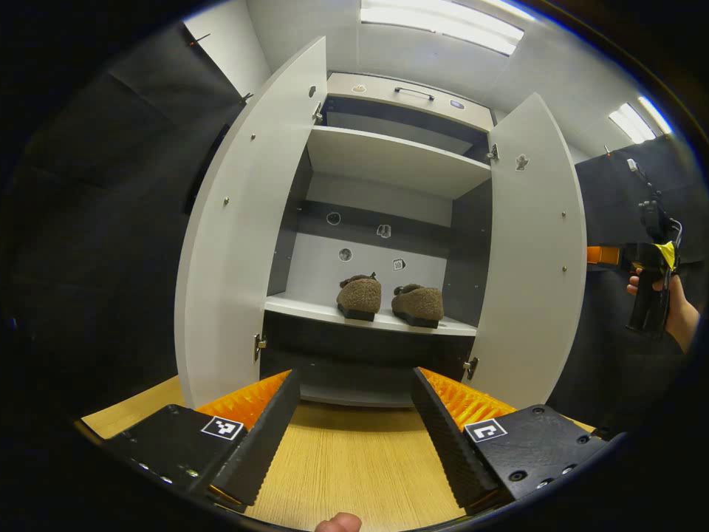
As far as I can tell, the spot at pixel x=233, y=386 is 279 mm from the camera.
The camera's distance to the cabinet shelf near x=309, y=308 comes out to 463 mm.
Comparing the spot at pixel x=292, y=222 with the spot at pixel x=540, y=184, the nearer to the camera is the spot at pixel x=540, y=184.
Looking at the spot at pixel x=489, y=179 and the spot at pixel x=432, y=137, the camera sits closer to the spot at pixel x=489, y=179.
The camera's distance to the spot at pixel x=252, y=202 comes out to 291 mm.
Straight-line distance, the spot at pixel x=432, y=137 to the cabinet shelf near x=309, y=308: 640 mm.
